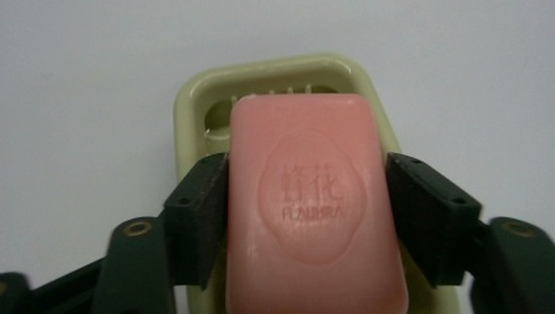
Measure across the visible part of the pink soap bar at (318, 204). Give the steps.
True span ≈ 4.4 cm
Edge pixels: (229, 204), (389, 204)
Apparent span = 389 - 229 = 160 px
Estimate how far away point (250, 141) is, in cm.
8.1
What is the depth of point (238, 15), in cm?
17.9
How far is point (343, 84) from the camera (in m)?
0.129
